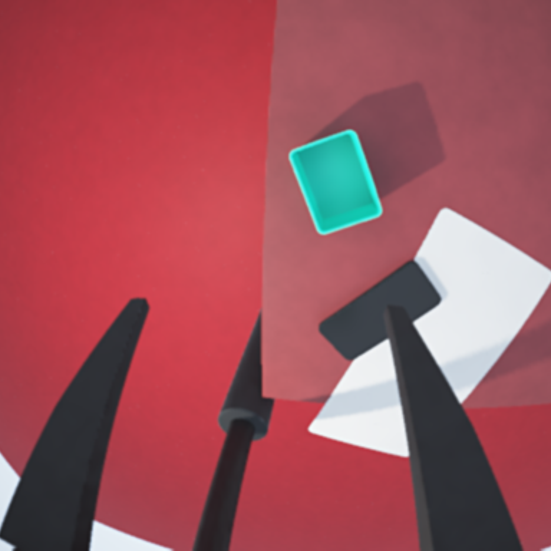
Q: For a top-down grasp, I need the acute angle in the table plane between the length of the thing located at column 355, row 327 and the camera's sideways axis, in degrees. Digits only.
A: 43
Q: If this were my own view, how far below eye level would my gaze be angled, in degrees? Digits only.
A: 64
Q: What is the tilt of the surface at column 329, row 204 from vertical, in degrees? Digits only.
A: 90
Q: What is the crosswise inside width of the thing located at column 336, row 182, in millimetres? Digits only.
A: 64
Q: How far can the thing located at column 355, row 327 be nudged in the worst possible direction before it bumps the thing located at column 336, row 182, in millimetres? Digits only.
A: 84
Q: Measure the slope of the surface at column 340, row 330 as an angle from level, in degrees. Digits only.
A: 0
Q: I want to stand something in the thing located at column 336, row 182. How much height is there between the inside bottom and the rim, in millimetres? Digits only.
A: 56
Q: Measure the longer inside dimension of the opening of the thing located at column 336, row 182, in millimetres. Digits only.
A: 86
